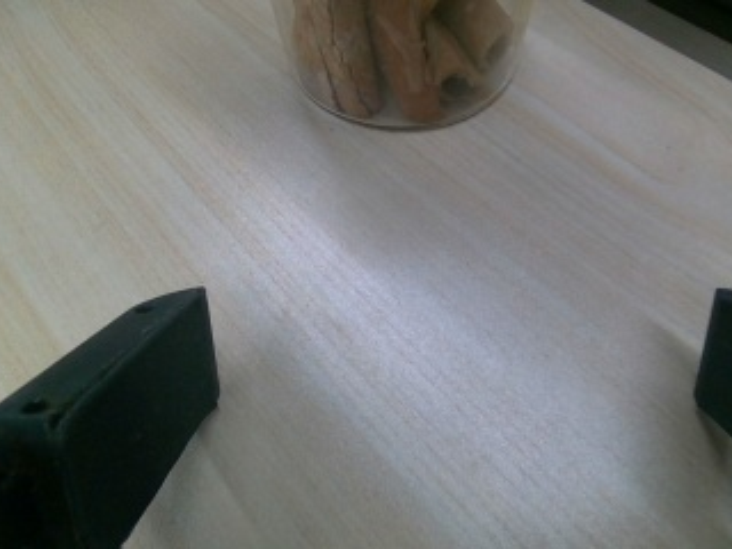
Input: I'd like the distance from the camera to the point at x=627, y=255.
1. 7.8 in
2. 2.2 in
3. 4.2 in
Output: 3
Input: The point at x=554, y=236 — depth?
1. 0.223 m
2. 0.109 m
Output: 2
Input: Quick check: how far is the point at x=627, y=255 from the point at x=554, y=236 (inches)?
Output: 0.6 in
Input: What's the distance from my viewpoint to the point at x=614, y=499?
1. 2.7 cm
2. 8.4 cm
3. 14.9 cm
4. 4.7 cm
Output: 2
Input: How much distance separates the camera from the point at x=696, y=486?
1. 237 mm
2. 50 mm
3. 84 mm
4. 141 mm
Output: 3
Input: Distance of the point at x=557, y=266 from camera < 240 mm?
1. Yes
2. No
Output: 1
